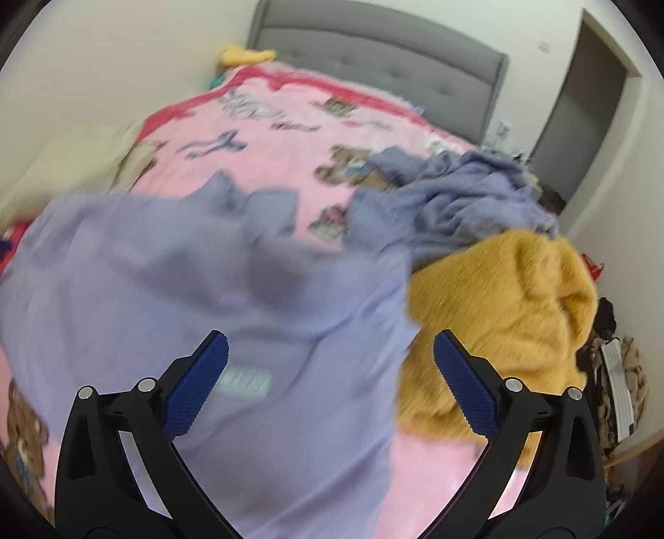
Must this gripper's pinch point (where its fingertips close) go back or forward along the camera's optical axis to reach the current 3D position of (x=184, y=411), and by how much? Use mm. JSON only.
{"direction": "back", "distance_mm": 63}

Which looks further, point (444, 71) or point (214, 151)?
point (444, 71)

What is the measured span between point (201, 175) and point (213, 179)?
6.10 inches

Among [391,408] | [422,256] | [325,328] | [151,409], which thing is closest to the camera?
[151,409]

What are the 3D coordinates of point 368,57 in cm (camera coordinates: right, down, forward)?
(20.8, -114.0, 107.0)

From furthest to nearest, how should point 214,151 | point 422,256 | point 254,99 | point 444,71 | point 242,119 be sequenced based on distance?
point 444,71 → point 254,99 → point 242,119 → point 214,151 → point 422,256

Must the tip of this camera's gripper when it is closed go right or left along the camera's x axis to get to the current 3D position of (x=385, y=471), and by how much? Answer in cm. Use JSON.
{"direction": "right", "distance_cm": 4.3}

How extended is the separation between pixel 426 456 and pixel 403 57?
5.268 feet

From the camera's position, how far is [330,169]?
0.529 m

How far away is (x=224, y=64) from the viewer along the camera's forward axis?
1042 mm

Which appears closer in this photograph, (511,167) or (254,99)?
(511,167)

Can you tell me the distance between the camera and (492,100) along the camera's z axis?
3.386 feet

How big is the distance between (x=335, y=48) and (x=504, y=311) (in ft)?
5.026

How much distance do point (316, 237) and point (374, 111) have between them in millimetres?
847

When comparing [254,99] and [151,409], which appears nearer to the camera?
[151,409]

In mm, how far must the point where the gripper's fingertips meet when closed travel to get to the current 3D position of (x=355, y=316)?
106

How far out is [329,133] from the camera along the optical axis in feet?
2.222

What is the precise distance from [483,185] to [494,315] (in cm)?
24.8

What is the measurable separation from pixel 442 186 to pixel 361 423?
376 mm

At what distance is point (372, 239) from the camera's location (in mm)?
352

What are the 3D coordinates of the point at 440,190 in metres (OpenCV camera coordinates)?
(0.188, -0.122, 0.396)

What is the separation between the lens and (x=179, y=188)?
39.4 centimetres

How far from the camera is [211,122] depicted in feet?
2.023

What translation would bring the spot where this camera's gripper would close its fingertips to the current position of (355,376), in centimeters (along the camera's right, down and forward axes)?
(2.0, 6.2, 7.7)

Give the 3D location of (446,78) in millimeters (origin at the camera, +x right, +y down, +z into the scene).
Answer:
(646, -1026, 1044)

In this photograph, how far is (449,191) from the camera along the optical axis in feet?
1.270

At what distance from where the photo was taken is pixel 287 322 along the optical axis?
0.222m
